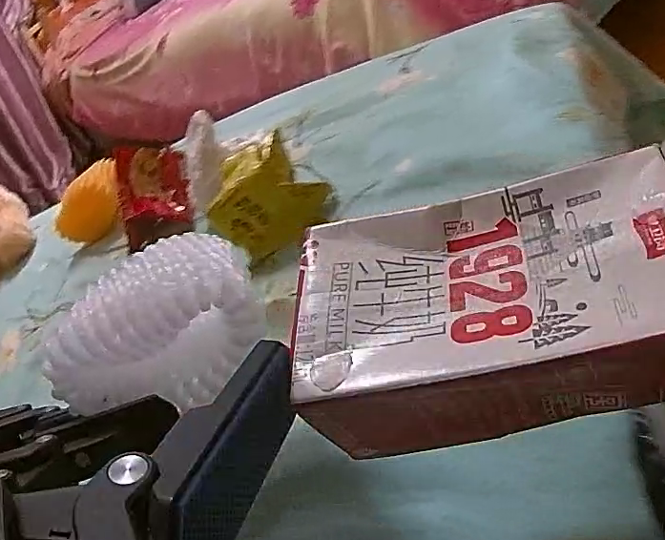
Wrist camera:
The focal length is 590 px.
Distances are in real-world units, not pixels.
(1) how far point (430, 284) from point (51, 159)
Solution: approx. 2665 mm
(2) Let me check the distance from point (650, 316) to point (0, 157).
Solution: approx. 2716 mm
(3) Point (376, 246) vs point (201, 518): how much deeper into the scene is the first?
Solution: approx. 44 mm
(4) Guess how far point (51, 159) is from the lens.
Solution: approx. 2402 mm
(5) At what distance from the camera does point (161, 421) appear?
Solution: approx. 177 mm
